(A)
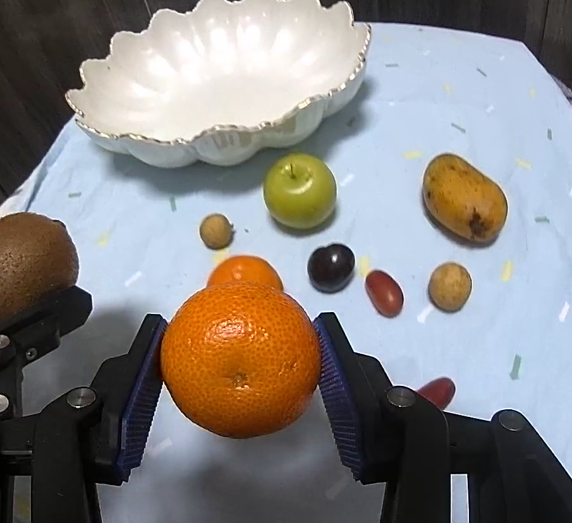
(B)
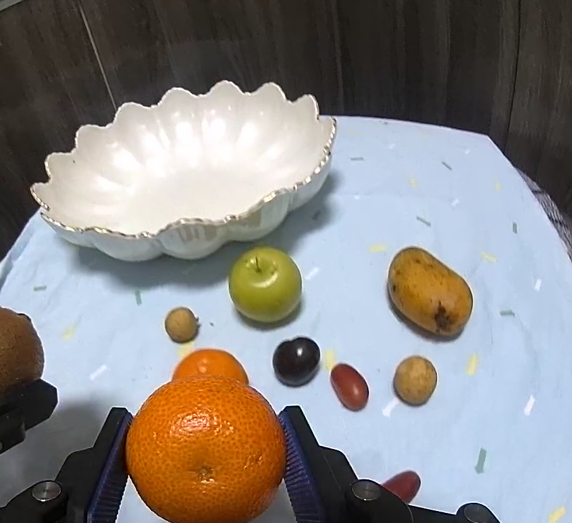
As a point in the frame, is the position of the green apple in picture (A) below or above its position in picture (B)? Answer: above
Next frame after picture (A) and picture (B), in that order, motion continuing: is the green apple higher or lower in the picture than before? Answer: lower
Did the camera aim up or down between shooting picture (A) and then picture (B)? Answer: up
